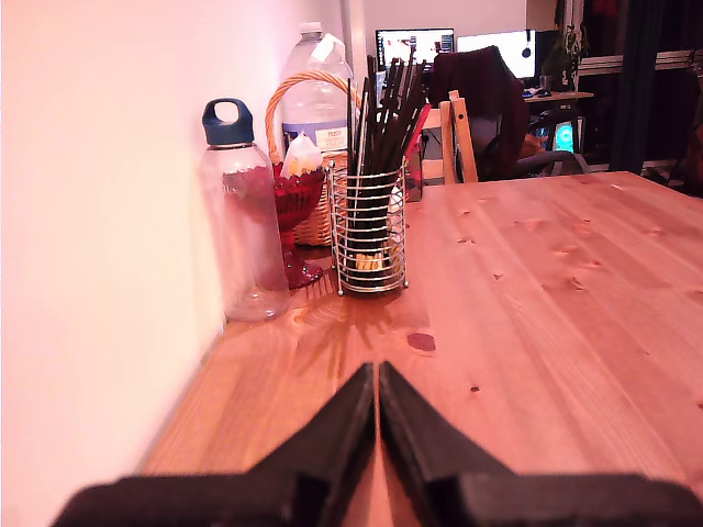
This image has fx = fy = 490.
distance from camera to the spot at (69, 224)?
approx. 34.0 centimeters
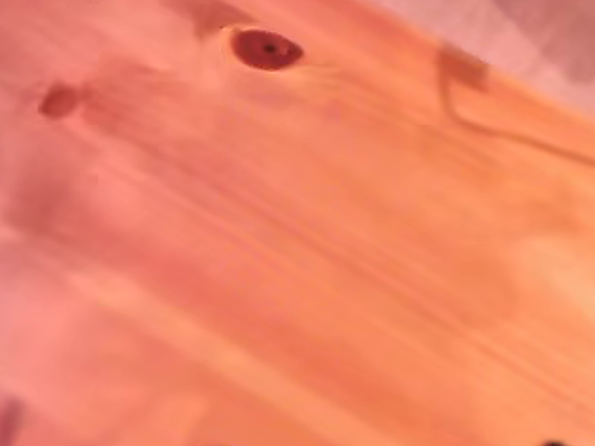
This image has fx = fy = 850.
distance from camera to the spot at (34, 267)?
approx. 30.4 centimeters
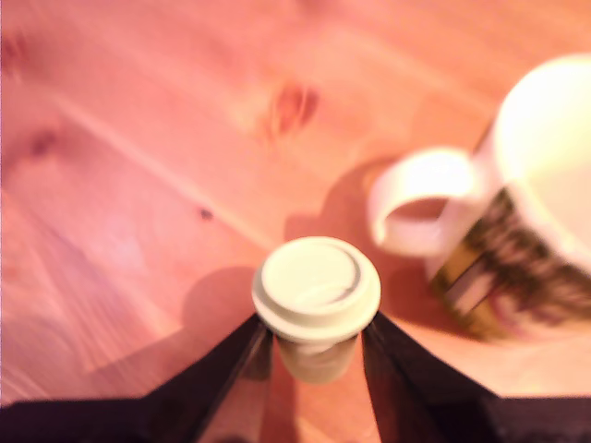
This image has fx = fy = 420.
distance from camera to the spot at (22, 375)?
approx. 15.5 centimeters
